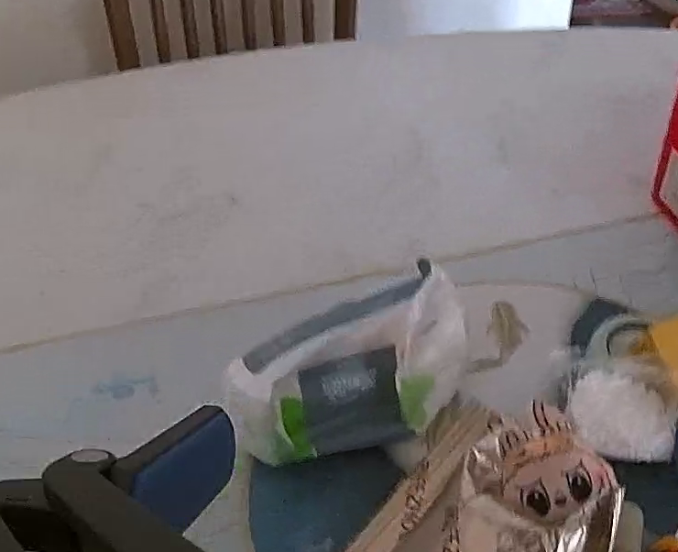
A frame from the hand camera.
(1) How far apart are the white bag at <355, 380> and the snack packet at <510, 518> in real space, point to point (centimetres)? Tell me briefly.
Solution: About 9.2 cm, straight-line.
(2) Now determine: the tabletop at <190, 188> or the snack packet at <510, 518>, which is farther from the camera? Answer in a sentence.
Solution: The tabletop is farther.
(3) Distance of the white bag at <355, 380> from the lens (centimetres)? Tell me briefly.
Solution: Looks like 28.0 cm.
